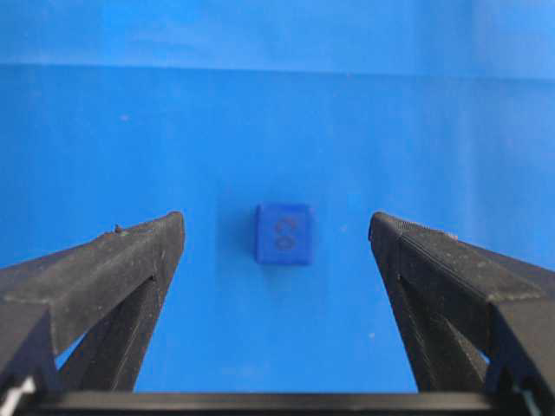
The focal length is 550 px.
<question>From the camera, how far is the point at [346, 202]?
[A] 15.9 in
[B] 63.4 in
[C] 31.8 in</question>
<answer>A</answer>
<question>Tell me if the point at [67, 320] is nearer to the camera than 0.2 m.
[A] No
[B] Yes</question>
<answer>B</answer>
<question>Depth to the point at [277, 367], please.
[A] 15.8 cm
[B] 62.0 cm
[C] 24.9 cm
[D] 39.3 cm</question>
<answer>D</answer>
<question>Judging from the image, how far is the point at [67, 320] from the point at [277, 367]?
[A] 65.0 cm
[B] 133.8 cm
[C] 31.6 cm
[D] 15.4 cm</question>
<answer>C</answer>
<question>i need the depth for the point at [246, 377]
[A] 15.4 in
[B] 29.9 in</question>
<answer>A</answer>
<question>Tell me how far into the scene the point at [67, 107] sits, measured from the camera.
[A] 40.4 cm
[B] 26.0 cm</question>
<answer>A</answer>
